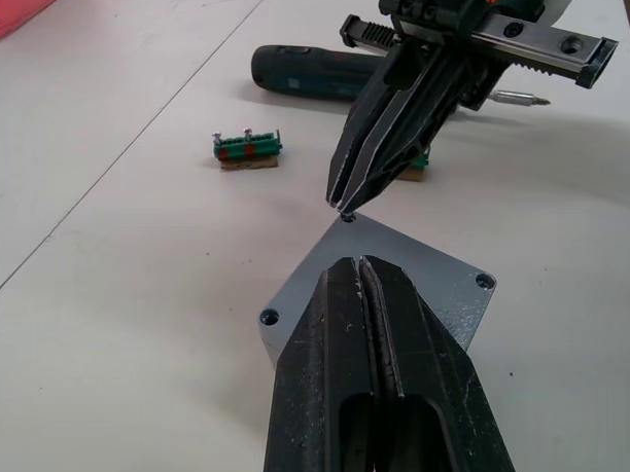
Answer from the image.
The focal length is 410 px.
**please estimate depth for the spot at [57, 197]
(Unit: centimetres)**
around 29.2 centimetres

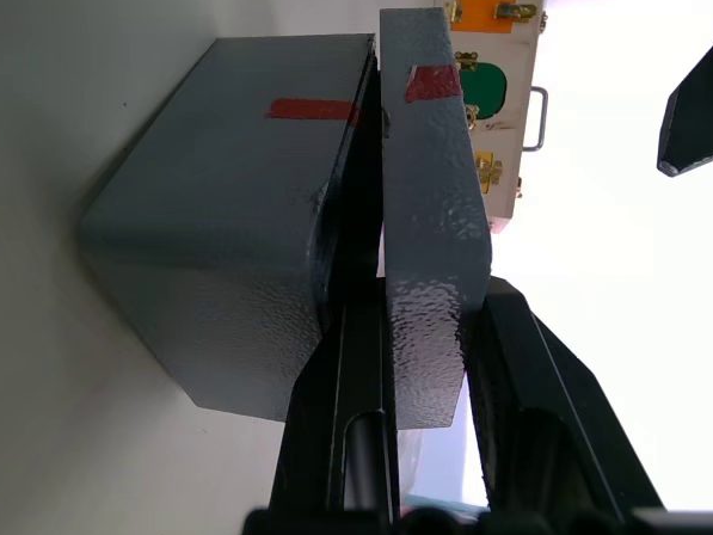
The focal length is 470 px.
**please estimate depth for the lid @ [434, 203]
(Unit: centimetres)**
around 7.4 centimetres

